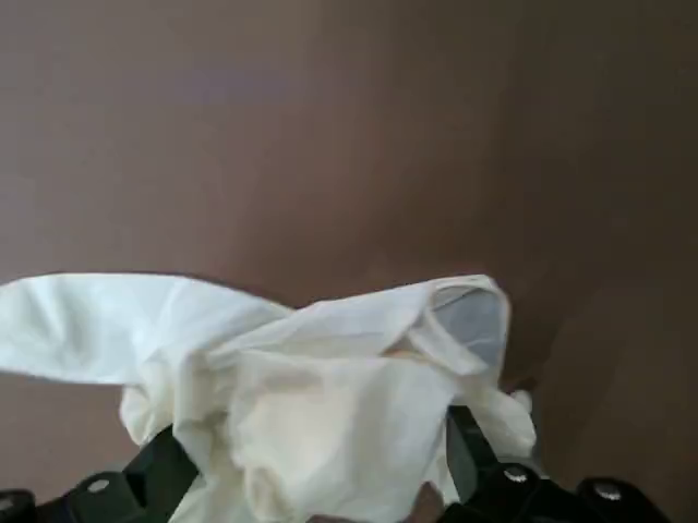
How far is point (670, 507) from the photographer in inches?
10.14

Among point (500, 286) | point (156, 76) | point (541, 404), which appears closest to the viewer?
point (156, 76)

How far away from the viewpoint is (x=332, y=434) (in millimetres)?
131

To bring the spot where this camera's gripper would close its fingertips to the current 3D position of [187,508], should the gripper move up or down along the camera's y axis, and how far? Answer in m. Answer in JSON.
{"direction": "down", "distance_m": 0.023}

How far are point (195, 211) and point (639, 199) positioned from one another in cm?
15.7

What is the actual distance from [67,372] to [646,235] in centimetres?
21.2

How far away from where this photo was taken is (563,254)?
158 mm

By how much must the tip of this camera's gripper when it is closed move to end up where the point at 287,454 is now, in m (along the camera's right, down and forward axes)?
(-0.011, 0.006, -0.023)

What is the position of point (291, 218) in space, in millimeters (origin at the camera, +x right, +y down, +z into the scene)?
(-18, -14, 127)

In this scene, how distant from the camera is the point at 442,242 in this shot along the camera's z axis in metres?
0.14

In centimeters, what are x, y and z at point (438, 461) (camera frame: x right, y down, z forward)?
(3.0, 6.8, 14.4)

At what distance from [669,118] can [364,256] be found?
0.12 metres

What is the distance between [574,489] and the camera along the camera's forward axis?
225mm

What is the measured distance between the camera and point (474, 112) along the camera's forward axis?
0.13 m

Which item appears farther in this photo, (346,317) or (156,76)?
(346,317)

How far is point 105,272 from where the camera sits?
0.394 ft

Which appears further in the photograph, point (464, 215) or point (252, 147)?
point (464, 215)

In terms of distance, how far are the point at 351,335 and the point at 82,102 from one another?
97mm

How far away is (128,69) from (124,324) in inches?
2.82

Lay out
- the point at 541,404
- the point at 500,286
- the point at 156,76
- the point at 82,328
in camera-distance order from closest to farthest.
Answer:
the point at 156,76 → the point at 82,328 → the point at 500,286 → the point at 541,404

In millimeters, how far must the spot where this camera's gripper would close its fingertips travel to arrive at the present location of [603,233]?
124

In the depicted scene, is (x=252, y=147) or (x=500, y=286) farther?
(x=500, y=286)

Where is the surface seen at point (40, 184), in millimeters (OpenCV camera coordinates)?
(-79, -20, 107)

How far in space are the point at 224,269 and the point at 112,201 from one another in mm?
35

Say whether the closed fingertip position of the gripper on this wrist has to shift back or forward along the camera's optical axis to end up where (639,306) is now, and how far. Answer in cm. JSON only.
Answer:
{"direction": "forward", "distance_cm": 2.5}

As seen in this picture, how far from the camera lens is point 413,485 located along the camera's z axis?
0.471ft

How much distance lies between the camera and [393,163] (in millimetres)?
128
